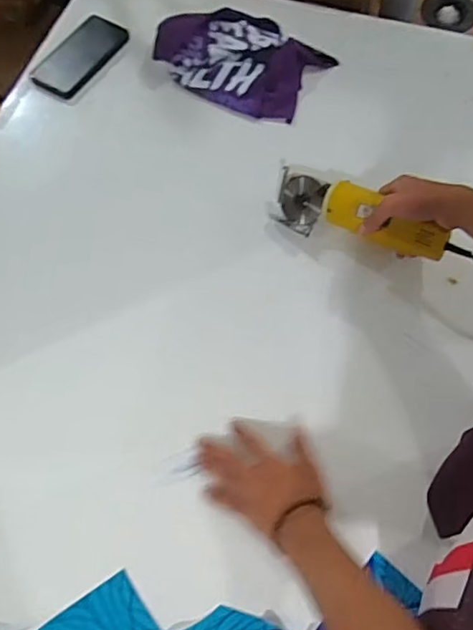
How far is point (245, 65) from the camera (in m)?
0.89
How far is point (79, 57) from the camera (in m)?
0.92
